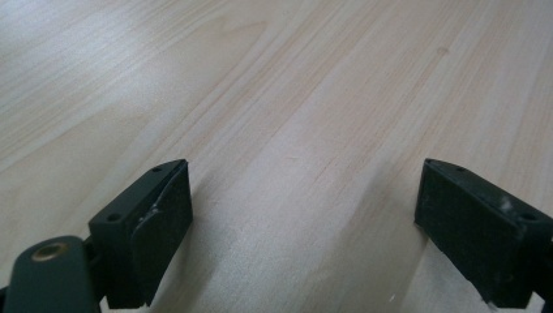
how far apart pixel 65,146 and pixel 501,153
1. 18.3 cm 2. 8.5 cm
1.
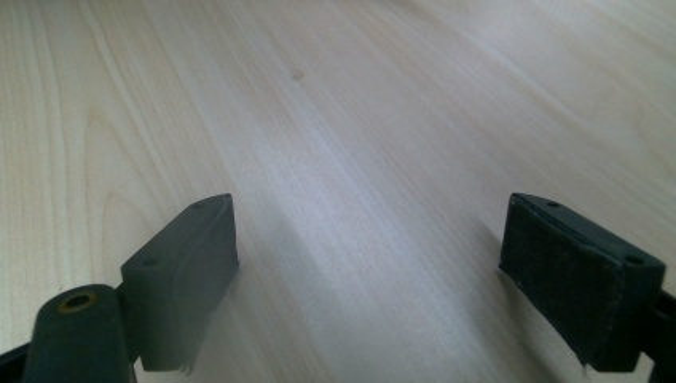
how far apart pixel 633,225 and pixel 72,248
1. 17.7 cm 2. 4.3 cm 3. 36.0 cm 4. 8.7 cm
1.
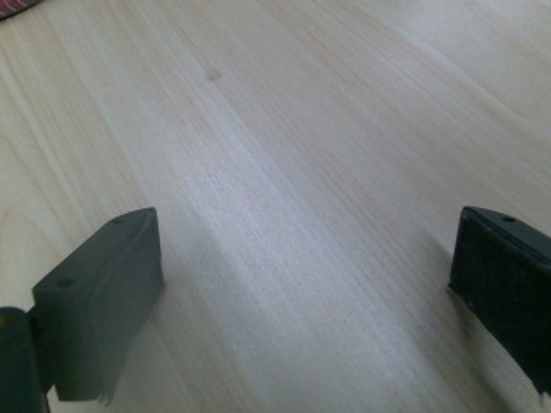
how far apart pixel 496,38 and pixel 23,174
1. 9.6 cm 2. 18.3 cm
2.
